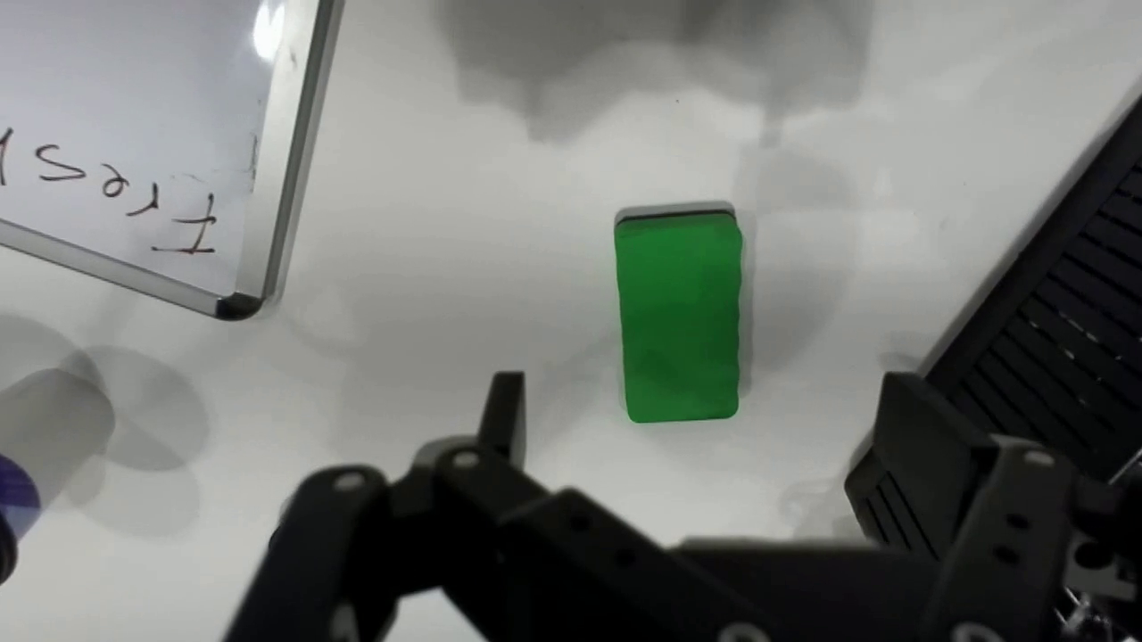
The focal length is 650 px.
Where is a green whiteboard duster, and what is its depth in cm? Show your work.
Location: (675, 246)
Edges: (621, 317), (739, 311)
Span in pixels = sqrt((739 - 621)^2 + (317 - 311)^2) = 118 px
Actual span: about 5.3 cm
Depth = focal length * actual span / span in pixels = 650 * 5.3 / 118 = 29.2 cm
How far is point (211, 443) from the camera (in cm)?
36.6
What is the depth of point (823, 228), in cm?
29.8
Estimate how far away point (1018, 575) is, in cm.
8.1
